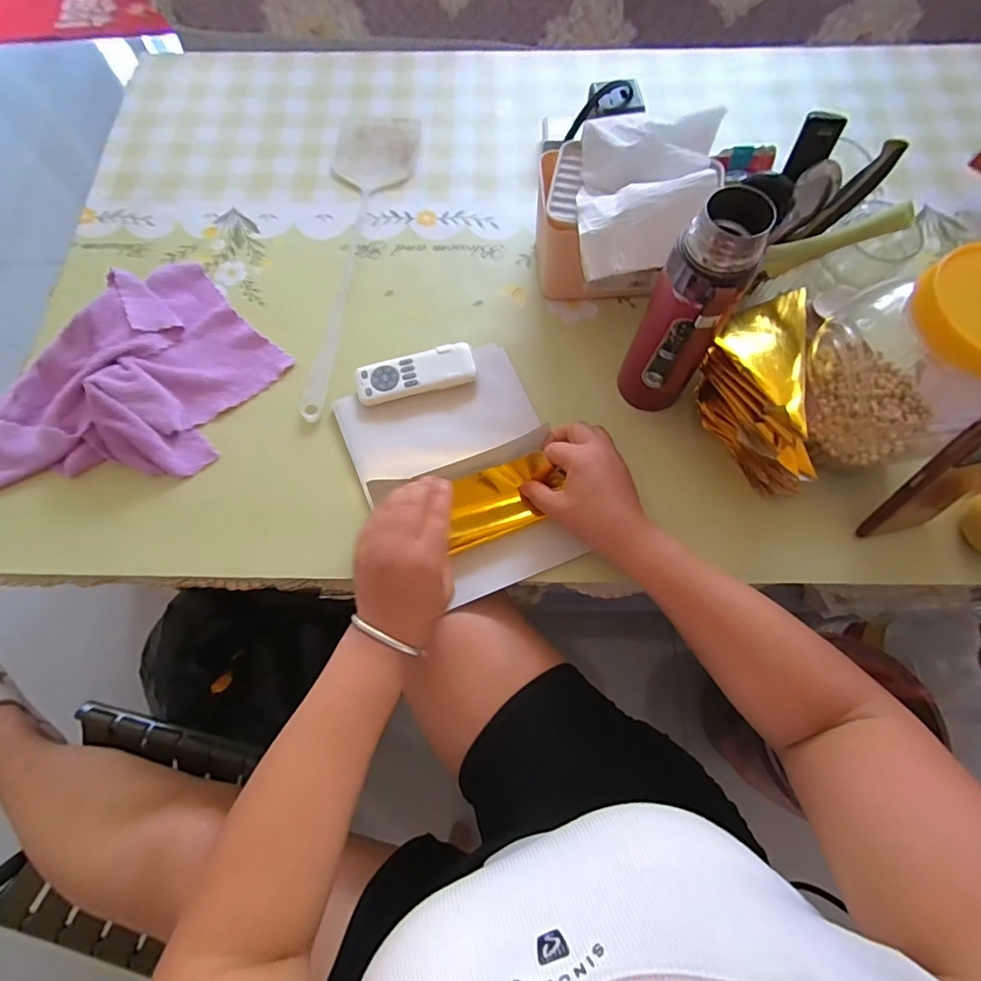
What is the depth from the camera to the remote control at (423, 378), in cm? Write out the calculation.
Edge pixels: (356, 389), (474, 360)
Physical size parallel to the image plane ≈ 12.9 cm
Size in the image = √((474 - 356)² + (389 - 360)²) = 122 px
Focal length ≈ 490 px
Distance from the camera = focal length × physical size / size in the image = 490 × 12.9 / 122 = 51.8 cm
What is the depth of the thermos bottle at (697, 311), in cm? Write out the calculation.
Edge pixels: (760, 190), (626, 401)
Physical size parallel to the image plane ≈ 21.6 cm
Size in the image = √((760 - 626)² + (401 - 190)²) = 250 px
Distance from the camera = focal length × physical size / size in the image = 490 × 21.6 / 250 = 42.3 cm
